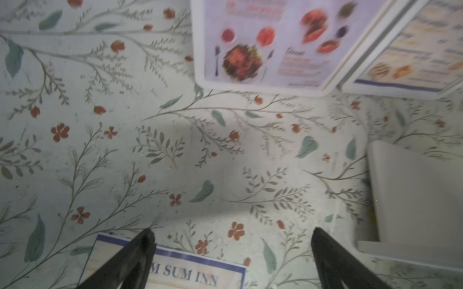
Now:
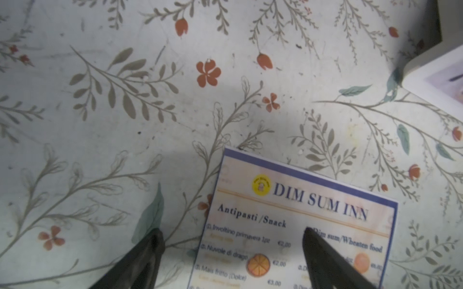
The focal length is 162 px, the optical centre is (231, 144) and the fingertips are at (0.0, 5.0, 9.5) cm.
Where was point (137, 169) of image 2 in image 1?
[19, 211]
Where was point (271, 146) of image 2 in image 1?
[118, 159]
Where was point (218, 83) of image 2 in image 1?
[69, 135]
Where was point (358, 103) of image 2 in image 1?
[176, 109]
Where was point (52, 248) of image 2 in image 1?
out of view
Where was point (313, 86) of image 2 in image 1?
[139, 111]
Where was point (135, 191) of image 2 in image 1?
[21, 225]
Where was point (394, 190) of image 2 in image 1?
[222, 153]
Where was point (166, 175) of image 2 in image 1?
[43, 206]
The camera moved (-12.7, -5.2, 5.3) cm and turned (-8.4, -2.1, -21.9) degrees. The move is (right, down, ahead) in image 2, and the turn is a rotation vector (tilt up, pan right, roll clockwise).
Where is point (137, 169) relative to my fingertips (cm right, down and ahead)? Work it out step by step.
In image 1: (19, 211)
Lens distortion: small
With the camera's turn undone = (19, 211) rotated by (8.4, 2.1, 21.9) degrees = (32, 106)
Shift in x = 32 - 137 = -105 px
Pixels from centre = 32 - 231 = -199 px
Depth = (focal length * move right - pixels from centre * move ahead) / shift = (162 * (-12.7) - (-199) * 5.3) / (-105) = (-2057.4 - (-1054.7)) / (-105) = -1002.7 / (-105) = 9.5 cm
Right of the camera = (x - centre x) * depth / focal length = (137 - 231) * 9.5 / 162 = -5.5 cm
Down from the camera = (y - centre y) * depth / focal length = (169 - 144) * 9.5 / 162 = 1.5 cm
Offset = (right, down, depth) - fingertips = (-5.5, 1.5, 9.5) - (0.0, 5.0, 9.5) = (-5.5, -3.5, 0.0) cm
Between the fingers? no
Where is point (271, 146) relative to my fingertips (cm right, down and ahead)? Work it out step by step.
In image 1: (118, 159)
Lens distortion: small
With the camera's turn undone = (118, 159) rotated by (8.4, 2.1, 21.9) degrees = (132, 94)
Shift in x = 132 - 271 = -139 px
Pixels from centre = 132 - 231 = -99 px
Depth = (focal length * move right - pixels from centre * move ahead) / shift = (162 * (-12.7) - (-99) * 5.3) / (-139) = (-2057.4 - (-524.7)) / (-139) = -1532.7 / (-139) = 11.0 cm
Right of the camera = (x - centre x) * depth / focal length = (271 - 231) * 11.0 / 162 = 2.7 cm
Down from the camera = (y - centre y) * depth / focal length = (146 - 144) * 11.0 / 162 = 0.1 cm
Offset = (right, down, depth) - fingertips = (2.7, 0.1, 11.0) - (0.0, 5.0, 9.5) = (2.7, -4.9, 1.5) cm
Between the fingers? no
